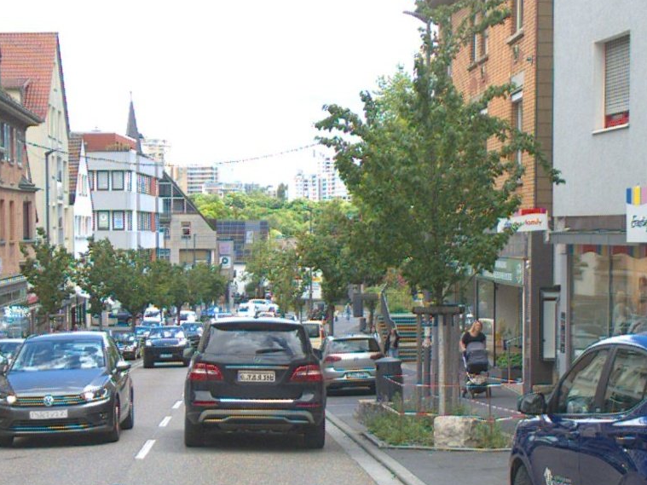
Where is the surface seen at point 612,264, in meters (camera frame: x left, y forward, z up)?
(-5.56, 26.78, -0.42)

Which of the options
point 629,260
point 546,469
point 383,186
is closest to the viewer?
point 546,469

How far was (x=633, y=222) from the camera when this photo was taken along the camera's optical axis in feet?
71.9

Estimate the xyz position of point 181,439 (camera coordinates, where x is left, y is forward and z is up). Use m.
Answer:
(2.04, 19.63, -2.70)

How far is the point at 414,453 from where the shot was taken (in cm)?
1738

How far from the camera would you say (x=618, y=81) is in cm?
2467

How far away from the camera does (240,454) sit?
56.6 ft

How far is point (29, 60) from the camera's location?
79355mm

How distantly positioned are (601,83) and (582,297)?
4052mm

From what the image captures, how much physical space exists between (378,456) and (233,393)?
2014 mm

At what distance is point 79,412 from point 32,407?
68cm

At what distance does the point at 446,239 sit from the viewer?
64.6 feet

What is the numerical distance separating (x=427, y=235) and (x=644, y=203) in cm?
403

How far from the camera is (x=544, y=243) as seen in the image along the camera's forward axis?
30.6 metres

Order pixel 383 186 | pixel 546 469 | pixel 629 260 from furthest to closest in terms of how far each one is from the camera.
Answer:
pixel 629 260 → pixel 383 186 → pixel 546 469

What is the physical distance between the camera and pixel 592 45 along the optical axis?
82.7 feet

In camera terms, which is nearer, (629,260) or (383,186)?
(383,186)

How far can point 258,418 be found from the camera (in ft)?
57.7

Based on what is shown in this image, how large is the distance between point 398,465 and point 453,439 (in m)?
2.29

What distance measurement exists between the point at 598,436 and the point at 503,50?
87.2 feet

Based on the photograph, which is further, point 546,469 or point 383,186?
point 383,186

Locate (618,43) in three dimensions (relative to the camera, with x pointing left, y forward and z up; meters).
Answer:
(-5.18, 24.67, 3.31)
